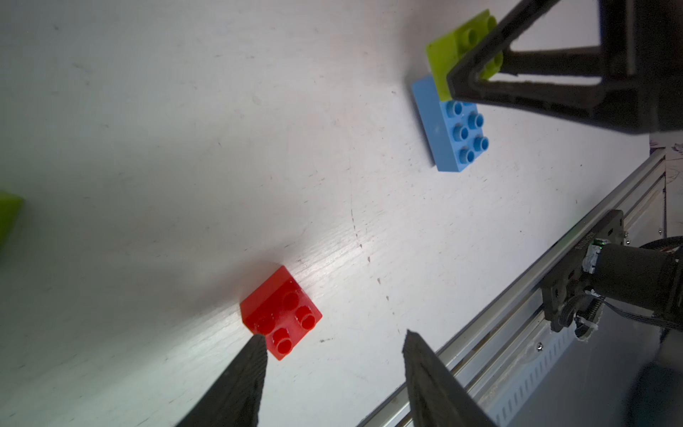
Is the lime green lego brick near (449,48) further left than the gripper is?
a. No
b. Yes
a. No
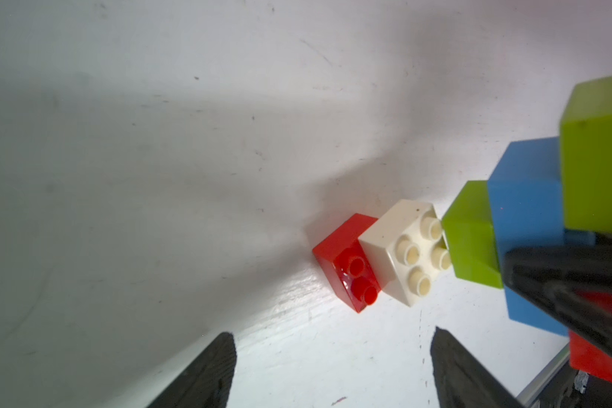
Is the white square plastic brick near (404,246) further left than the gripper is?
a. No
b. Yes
a. No
